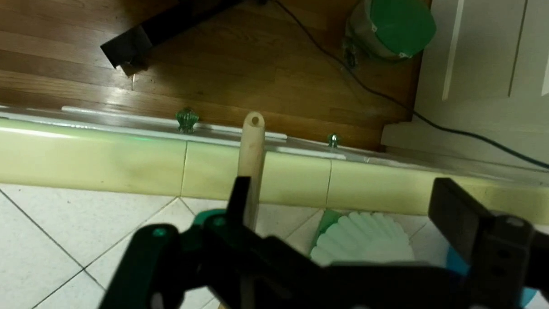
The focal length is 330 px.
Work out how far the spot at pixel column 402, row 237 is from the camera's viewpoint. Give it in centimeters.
36.4 centimeters
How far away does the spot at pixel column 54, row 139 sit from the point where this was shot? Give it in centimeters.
28.1 centimeters
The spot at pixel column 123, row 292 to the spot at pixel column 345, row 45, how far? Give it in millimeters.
1286 millimeters
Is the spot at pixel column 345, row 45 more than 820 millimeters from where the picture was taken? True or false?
True
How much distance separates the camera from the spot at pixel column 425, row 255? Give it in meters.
0.410 meters
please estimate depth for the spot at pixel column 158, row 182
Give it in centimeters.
30.7 centimeters
